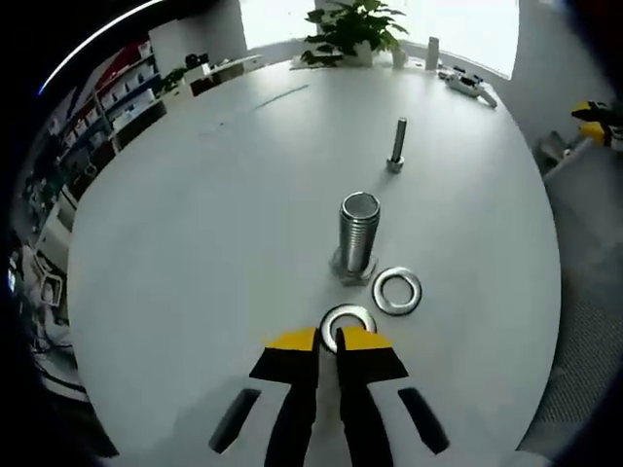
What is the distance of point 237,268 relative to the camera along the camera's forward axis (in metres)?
0.151

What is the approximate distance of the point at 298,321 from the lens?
4.98 inches

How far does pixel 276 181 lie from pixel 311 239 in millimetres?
84

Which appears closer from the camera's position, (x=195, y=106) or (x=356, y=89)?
(x=356, y=89)

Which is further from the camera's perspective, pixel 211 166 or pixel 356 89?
pixel 356 89

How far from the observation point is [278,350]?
0.079 metres

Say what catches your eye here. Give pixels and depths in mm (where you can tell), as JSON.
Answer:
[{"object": "potted plant", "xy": [355, 34]}, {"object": "washer", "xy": [348, 324]}, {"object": "smaller bolt", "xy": [397, 146], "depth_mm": 180}, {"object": "large threaded stud", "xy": [358, 233], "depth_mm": 95}]

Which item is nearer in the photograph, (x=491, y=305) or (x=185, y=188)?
(x=491, y=305)

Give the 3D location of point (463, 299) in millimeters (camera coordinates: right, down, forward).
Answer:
(104, 46, 124)

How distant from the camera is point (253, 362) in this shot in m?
0.111

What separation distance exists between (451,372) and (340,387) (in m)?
0.075

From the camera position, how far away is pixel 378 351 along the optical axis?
0.079 m

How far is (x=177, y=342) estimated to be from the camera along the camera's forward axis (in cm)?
11.5

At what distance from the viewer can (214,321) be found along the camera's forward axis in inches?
4.99

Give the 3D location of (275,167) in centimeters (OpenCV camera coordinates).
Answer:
(-5.5, -7.8, 21.7)

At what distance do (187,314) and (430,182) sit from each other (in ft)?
0.854

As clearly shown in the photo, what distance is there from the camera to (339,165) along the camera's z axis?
21.1cm

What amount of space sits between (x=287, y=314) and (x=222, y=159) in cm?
22.9
